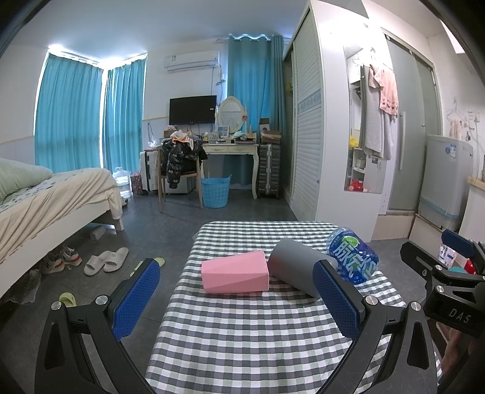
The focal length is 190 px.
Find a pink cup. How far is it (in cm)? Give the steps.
Pixel: (235, 276)
Endpoints: (201, 279), (268, 269)
Span in the image = √((268 - 201)² + (279 - 269)²) = 68 px
True span ≈ 9.5 cm
Distance from the camera = focal length × true span / span in the image = 190 × 9.5 / 68 = 26.5 cm
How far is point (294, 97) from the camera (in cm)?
178.6
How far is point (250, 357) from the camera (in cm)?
16.5
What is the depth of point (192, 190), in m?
2.65
